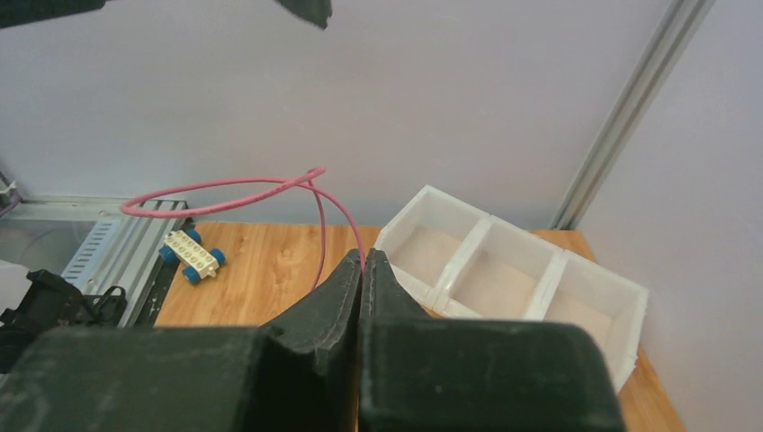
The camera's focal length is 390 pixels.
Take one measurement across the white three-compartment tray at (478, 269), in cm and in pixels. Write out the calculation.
Actual size ≈ 36.5 cm
Edge pixels: (385, 226), (637, 345)
Size in the image = √((637 − 385)² + (345 − 226)²) = 279 px
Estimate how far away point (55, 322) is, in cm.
41.4
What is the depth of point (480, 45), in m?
0.526
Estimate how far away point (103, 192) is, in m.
0.696
